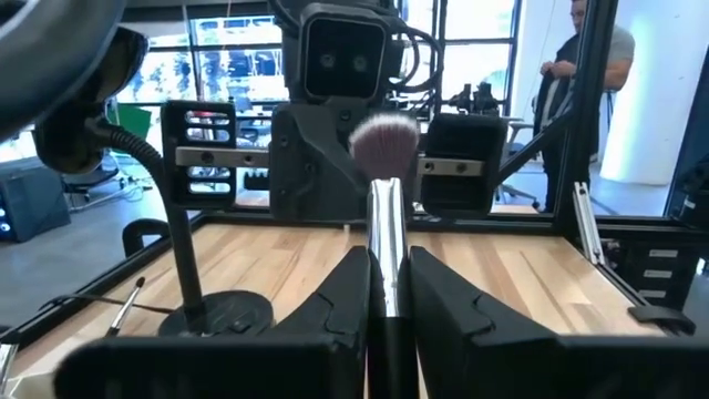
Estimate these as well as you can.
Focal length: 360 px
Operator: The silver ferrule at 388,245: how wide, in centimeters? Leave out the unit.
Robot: 1.1
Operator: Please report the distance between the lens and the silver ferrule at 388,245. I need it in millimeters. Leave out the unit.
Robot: 103
